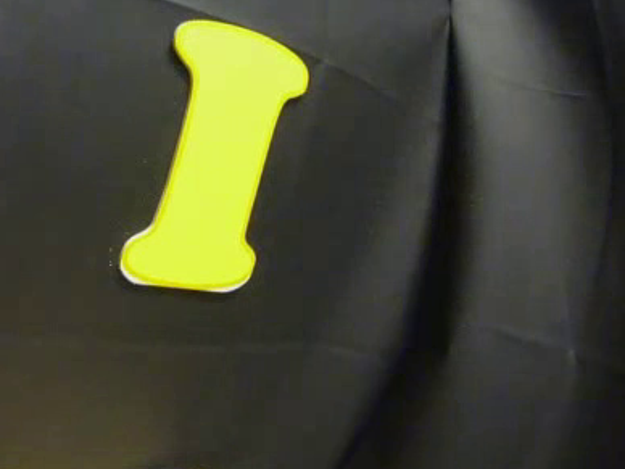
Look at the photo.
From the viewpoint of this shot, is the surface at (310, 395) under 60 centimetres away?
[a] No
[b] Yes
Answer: a
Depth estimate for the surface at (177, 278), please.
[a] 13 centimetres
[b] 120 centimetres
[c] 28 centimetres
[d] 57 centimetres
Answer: d
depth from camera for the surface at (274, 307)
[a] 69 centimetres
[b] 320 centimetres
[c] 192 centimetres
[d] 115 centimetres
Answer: a
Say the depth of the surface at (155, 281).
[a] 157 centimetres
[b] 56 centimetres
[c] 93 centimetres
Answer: b
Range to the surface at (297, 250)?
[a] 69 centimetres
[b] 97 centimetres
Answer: a
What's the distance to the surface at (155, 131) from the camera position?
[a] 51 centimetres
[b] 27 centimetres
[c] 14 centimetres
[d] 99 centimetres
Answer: a
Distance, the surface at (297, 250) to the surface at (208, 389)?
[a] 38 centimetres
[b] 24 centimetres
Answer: b
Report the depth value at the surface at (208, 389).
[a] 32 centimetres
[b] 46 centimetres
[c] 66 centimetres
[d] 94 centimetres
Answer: c
